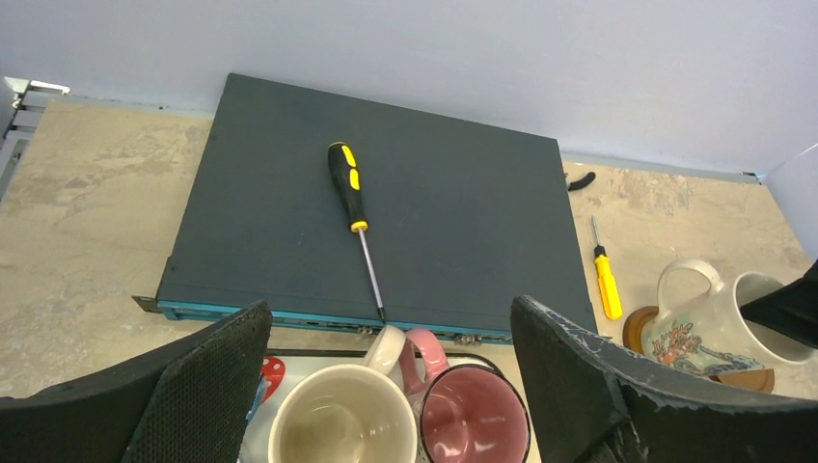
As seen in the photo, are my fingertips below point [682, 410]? no
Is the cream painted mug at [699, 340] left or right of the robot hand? right
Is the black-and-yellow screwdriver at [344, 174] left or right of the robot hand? left
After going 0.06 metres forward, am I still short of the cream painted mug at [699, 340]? yes
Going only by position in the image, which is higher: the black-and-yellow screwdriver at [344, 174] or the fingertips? the black-and-yellow screwdriver at [344, 174]
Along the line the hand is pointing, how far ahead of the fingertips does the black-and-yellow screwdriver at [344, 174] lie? 260 millimetres
